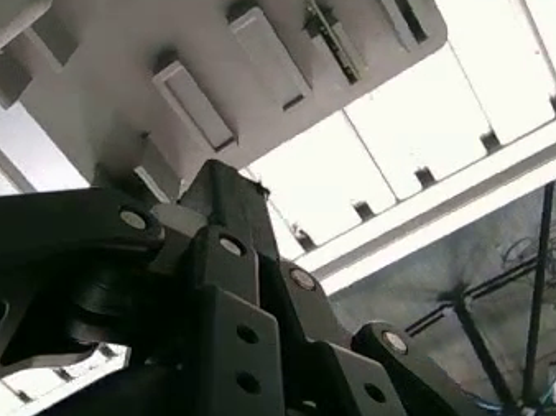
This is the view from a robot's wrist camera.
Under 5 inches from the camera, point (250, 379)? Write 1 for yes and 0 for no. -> 1
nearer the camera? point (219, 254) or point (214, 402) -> point (214, 402)
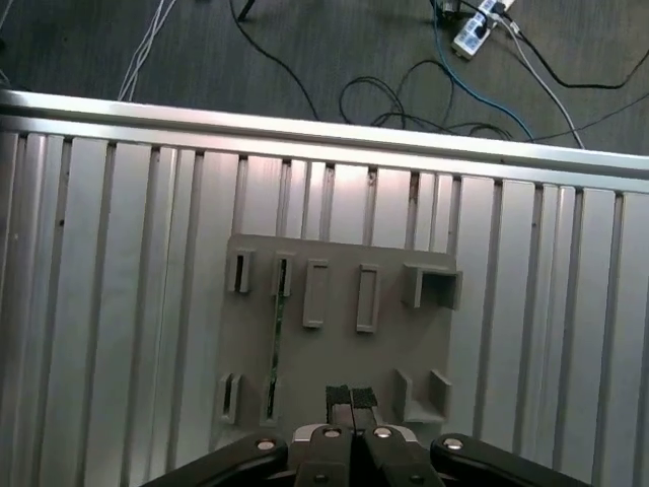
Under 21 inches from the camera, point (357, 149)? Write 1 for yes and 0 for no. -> 1
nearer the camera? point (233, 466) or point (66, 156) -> point (233, 466)
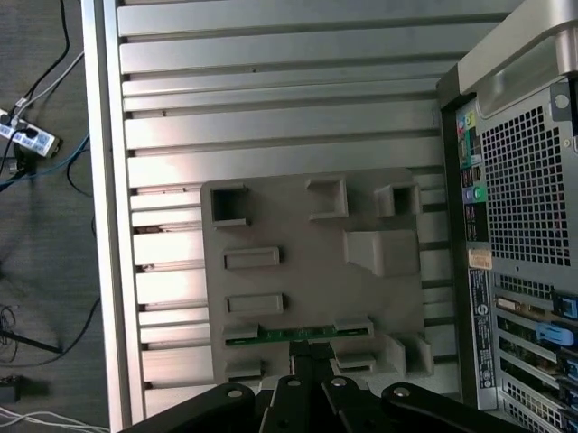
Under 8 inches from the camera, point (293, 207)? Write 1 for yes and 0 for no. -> 0
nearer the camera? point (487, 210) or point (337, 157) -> point (487, 210)
